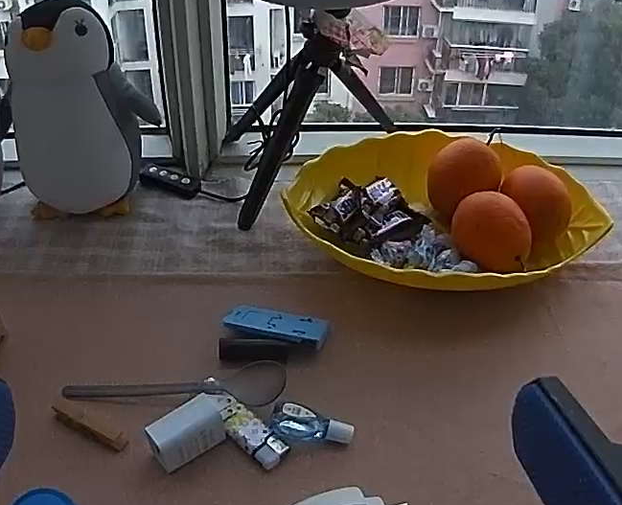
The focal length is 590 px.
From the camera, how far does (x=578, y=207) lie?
0.54 meters

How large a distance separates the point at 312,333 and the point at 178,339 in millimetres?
106

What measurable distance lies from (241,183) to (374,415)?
0.30 metres

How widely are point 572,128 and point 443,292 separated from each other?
13.85 inches

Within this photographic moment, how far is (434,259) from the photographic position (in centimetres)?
49.4

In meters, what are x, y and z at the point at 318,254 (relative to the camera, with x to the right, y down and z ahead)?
(0.007, 0.002, 0.542)

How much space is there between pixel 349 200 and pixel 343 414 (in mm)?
211

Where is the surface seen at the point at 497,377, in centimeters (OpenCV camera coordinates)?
(14.5, 9.7, 43.7)

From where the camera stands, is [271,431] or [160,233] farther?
[160,233]

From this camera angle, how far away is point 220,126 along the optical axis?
24.73 inches

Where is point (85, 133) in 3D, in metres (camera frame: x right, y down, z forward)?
(-0.207, -0.108, 0.511)

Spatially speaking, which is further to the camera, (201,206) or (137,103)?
(201,206)

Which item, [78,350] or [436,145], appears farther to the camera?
[436,145]

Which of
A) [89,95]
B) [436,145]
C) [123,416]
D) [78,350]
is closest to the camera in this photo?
[123,416]

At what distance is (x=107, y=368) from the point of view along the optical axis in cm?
42.9

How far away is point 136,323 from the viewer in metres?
0.47

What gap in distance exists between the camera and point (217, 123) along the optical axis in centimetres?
61.2

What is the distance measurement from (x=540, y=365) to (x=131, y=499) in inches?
12.56

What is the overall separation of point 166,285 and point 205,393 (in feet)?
0.41

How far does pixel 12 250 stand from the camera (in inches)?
20.70

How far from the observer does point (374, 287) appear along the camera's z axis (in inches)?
20.02

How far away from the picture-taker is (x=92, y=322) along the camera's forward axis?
1.521 ft

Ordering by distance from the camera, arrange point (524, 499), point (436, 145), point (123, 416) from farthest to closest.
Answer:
point (436, 145) → point (123, 416) → point (524, 499)
